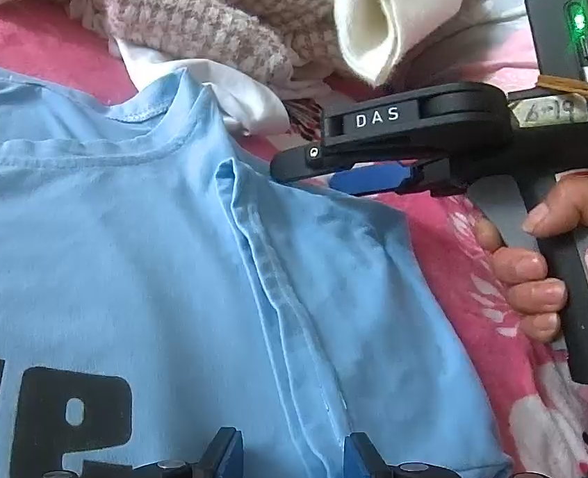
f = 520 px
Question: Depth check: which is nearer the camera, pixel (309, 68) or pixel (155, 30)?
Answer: Pixel (155, 30)

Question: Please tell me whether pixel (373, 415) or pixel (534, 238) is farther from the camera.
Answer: Pixel (534, 238)

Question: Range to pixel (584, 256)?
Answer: 0.210 m

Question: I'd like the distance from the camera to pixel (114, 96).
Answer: 0.295 m

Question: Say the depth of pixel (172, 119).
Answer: 0.279 m

